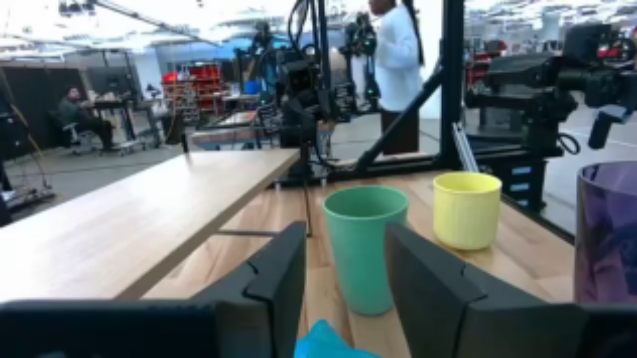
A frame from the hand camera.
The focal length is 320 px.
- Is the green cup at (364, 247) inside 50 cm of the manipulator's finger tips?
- Yes
